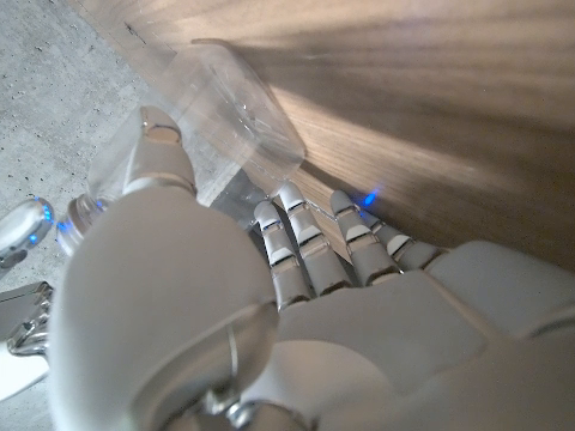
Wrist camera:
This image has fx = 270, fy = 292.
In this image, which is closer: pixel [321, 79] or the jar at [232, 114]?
pixel [321, 79]
